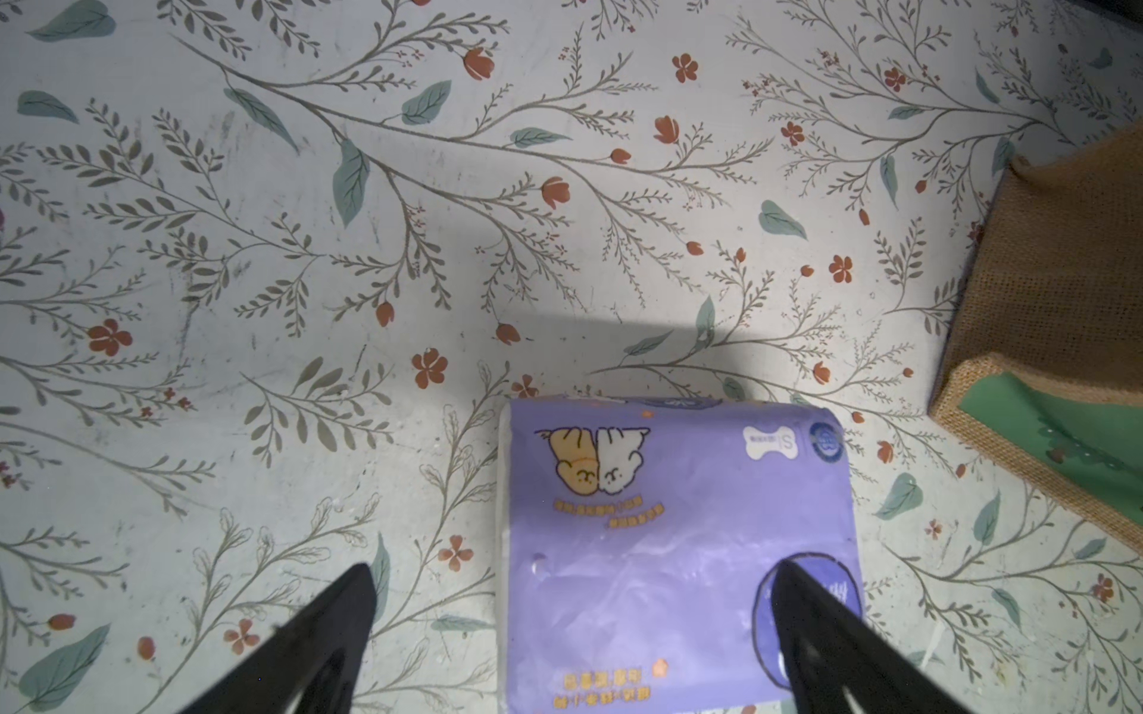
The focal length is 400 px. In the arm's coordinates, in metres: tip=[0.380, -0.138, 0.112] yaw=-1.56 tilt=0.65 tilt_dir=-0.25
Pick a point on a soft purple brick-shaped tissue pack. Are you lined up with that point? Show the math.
Soft purple brick-shaped tissue pack: pixel (656, 499)
Going straight down, the gripper lands at: (550, 540)
Error right in the image ~ 0.036 m
Error up in the image ~ 0.012 m
Image right, in the arm's axes = (cos(yaw), sin(yaw)) = (cos(-1.56), sin(-1.56)) = (0.011, -1.000)
Image up, in the arm's axes = (-sin(yaw), cos(yaw)) = (1.000, 0.011)
Move = error right * image right + error up * image up = 0.036 * (0.011, -1.000) + 0.012 * (1.000, 0.011) = (0.012, -0.036) m
New position = tip + move = (0.380, -0.138) + (0.012, -0.036) = (0.392, -0.174) m
Length of the move = sqrt(0.012**2 + (-0.036)**2) = 0.038 m
Lined up (within 0.02 m)? 0.038 >= 0.02, so no
